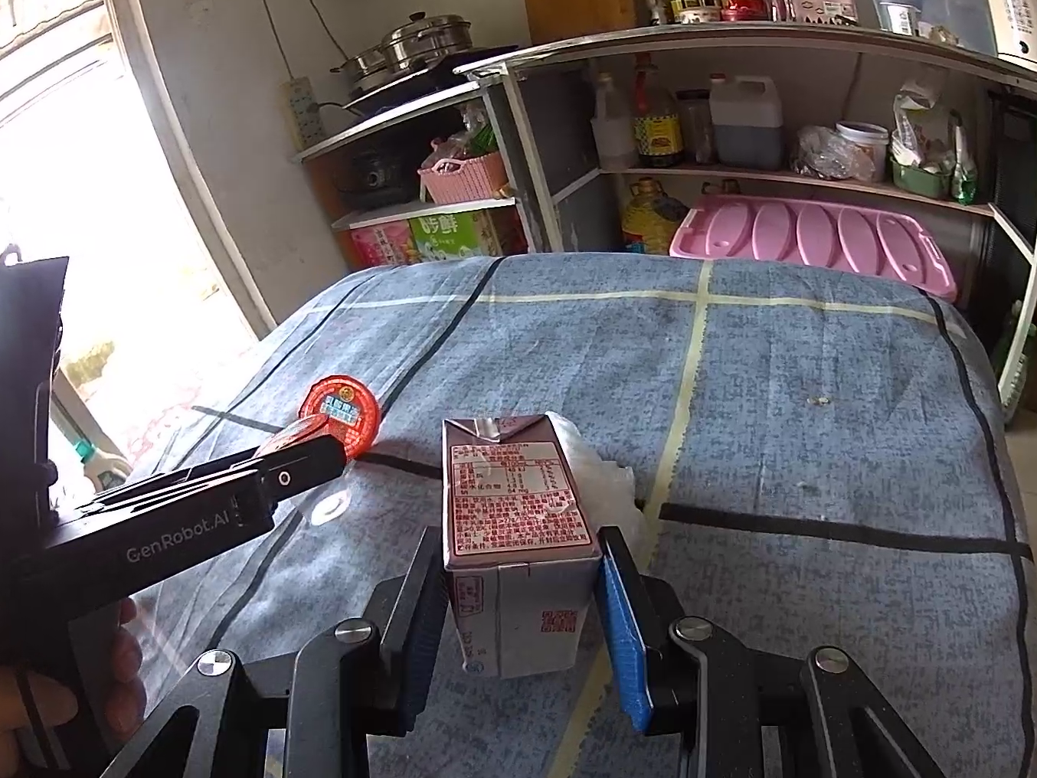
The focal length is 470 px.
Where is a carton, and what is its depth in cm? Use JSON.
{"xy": [522, 557], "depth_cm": 10.7}
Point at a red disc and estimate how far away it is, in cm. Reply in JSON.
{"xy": [348, 412], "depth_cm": 24.8}
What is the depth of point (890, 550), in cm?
12.6
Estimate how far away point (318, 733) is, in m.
0.050
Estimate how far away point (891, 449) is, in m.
0.154
